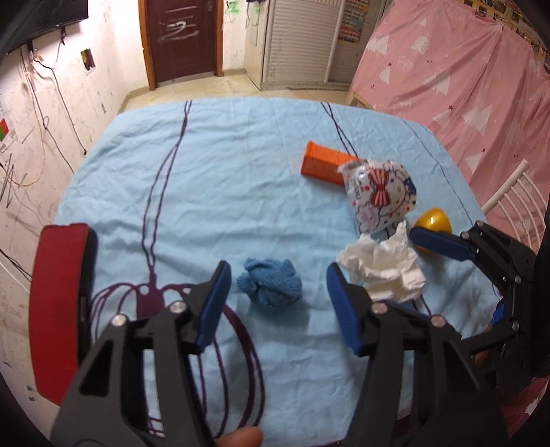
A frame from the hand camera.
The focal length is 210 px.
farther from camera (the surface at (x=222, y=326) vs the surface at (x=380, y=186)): the surface at (x=380, y=186)
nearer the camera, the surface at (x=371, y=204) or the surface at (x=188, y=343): the surface at (x=188, y=343)
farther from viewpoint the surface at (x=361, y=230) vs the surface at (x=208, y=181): the surface at (x=208, y=181)
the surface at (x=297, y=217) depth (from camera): 17.3 cm
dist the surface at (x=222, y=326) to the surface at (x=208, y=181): 12.3 cm
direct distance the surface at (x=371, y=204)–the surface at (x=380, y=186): 1.6 cm
